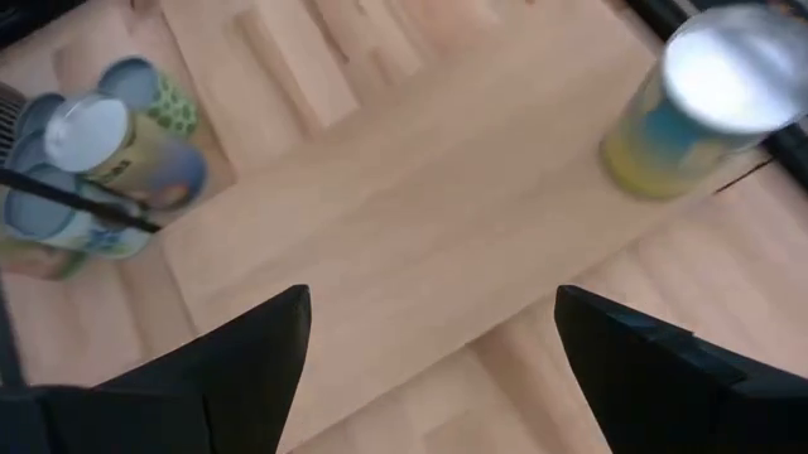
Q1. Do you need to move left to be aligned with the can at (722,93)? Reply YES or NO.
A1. NO

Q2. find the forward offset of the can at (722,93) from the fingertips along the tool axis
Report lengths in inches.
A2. 4.2 in

